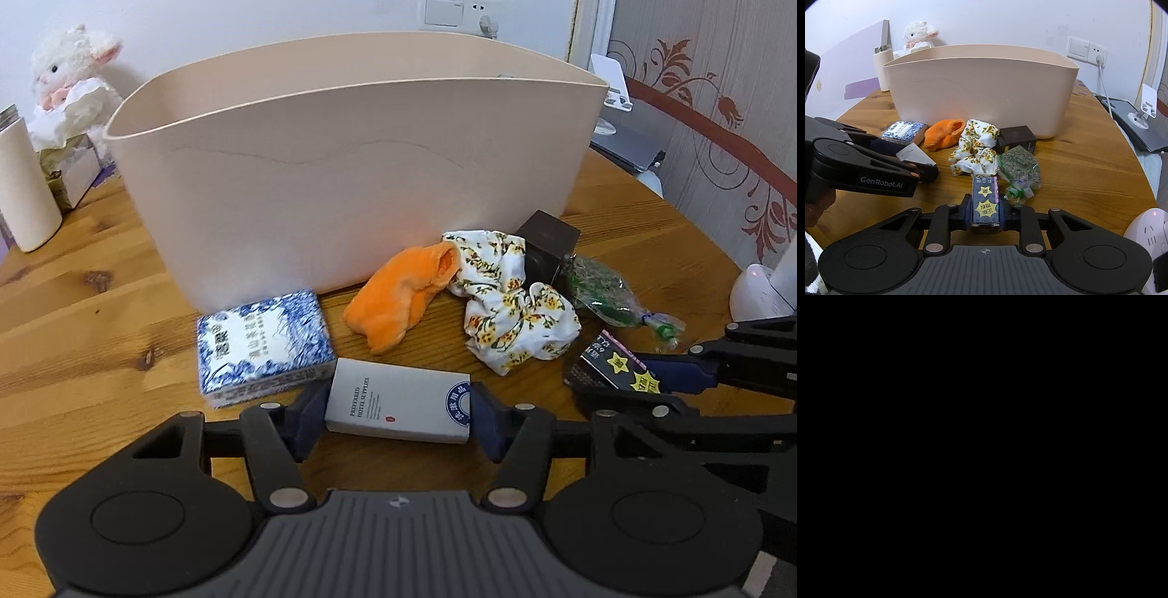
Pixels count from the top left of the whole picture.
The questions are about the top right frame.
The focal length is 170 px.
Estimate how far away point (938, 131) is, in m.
0.219
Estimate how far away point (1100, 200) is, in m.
0.168
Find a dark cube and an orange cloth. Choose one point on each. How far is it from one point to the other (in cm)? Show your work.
Dark cube: pixel (1017, 138), depth ≈ 20.3 cm
Orange cloth: pixel (943, 134), depth ≈ 22.1 cm
Difference in the image plane ≈ 9.5 cm
Depth difference = 22.1 - 20.3 = 1.8 cm
Distance = √(difference in the image plane² + depth difference²) = √(9.5² + 1.8²) = 9.7 cm
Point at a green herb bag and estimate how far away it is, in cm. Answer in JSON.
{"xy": [1018, 170], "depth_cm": 17.0}
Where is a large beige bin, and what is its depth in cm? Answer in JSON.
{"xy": [982, 90], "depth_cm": 19.5}
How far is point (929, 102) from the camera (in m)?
0.221
